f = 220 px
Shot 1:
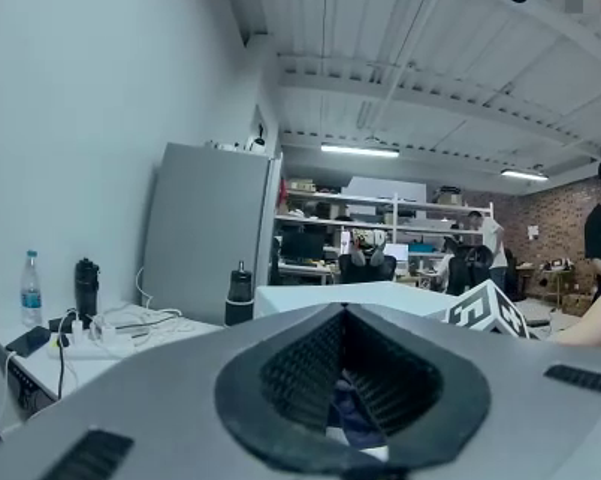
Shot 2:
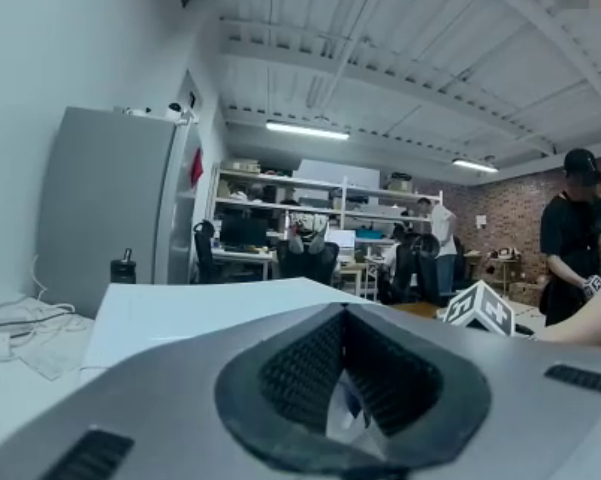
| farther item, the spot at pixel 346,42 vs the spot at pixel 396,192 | the spot at pixel 396,192 |
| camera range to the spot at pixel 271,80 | 2.4m |
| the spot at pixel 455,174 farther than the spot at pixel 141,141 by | 3.2m |
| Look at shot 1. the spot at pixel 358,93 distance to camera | 2.0m |
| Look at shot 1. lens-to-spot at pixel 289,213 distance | 3.6m |
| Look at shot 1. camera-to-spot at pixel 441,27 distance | 1.1m |
